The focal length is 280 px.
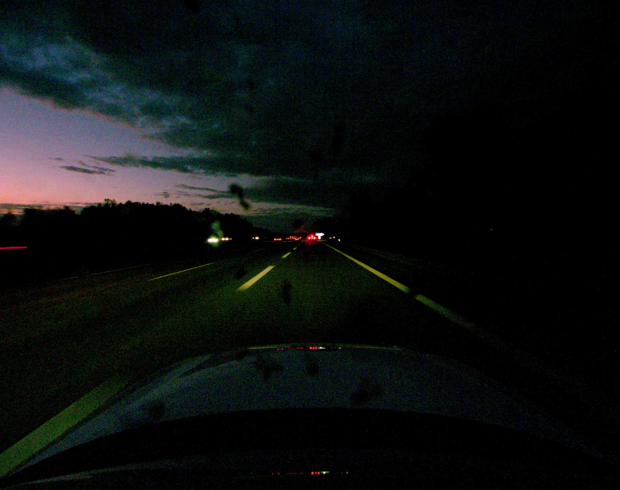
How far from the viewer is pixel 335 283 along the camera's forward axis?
29.2 ft

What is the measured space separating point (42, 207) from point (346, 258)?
299 ft

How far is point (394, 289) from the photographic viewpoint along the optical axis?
7.81 m

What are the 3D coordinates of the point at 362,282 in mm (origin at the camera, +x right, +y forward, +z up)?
(1666, 9107, -1171)

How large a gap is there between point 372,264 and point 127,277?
1077cm

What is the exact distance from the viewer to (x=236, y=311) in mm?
5784

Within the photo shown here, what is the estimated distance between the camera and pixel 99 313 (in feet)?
19.2

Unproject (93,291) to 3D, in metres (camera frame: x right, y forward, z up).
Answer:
(-6.39, 8.44, -1.34)

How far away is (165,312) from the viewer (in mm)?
5874

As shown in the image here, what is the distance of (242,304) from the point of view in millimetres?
6423

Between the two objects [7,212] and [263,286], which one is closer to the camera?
[263,286]

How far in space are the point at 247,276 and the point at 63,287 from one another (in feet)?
18.8

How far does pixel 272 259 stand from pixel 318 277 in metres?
9.26

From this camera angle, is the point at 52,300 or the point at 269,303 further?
the point at 52,300

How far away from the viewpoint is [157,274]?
468 inches

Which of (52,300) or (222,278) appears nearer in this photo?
(52,300)

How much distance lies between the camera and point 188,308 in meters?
6.13

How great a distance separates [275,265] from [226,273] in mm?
3182

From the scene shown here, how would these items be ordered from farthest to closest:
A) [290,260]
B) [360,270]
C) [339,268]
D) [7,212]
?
[7,212] > [290,260] > [339,268] > [360,270]

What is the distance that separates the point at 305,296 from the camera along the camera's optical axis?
7178mm

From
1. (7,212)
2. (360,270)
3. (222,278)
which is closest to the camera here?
(222,278)

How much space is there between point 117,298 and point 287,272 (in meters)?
6.05

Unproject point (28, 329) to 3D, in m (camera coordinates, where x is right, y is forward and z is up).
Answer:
(-4.86, 4.95, -1.43)
